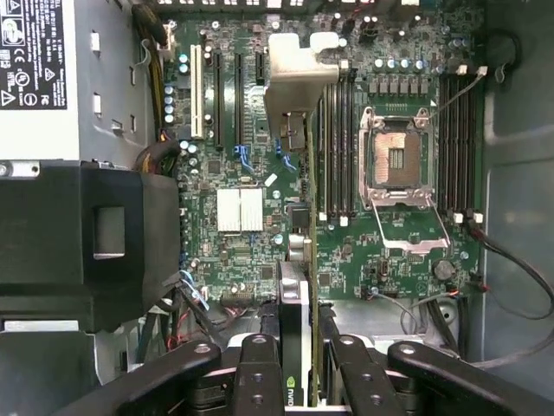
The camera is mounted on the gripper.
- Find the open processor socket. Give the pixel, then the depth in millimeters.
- (397, 160), 346 mm
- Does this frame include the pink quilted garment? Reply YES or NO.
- NO.
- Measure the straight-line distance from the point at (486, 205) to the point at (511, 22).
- Around 173 mm.
